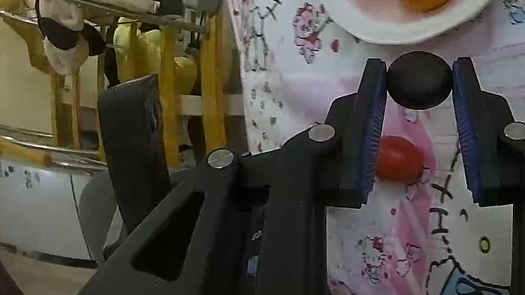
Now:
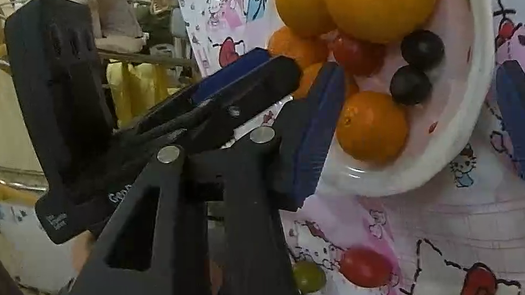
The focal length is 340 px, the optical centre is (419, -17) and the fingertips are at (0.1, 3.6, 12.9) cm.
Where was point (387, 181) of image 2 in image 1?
[440, 21]
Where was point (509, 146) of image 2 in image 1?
out of view
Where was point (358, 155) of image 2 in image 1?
out of view
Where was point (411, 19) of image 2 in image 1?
out of view
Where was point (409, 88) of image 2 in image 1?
out of view
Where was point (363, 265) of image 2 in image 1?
[395, 151]
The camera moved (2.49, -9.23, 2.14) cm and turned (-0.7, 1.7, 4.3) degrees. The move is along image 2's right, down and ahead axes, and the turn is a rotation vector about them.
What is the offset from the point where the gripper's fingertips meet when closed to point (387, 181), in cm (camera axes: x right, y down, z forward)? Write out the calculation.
In image 1: (440, 21)
Lens distortion: too large to triangulate
Depth ≈ 16.5 cm
Right of the camera ≈ -1.8 cm
Down from the camera ≈ 11.0 cm
From the fingertips = (right, down, depth) − fingertips = (-1.8, 11.0, 16.5) − (0.1, 3.6, 12.9) = (-1.9, 7.4, 3.6) cm
Would the fingertips close on that exact spot? no
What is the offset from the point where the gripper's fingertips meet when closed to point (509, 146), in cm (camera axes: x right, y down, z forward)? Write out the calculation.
In image 1: out of view, so can't triangulate
Depth ≈ 14.9 cm
Right of the camera ≈ 4.4 cm
Down from the camera ≈ 8.0 cm
From the fingertips = (right, down, depth) − fingertips = (4.4, 8.0, 14.9) − (0.1, 3.6, 12.9) = (4.3, 4.4, 2.0) cm
Would the fingertips close on that exact spot? no
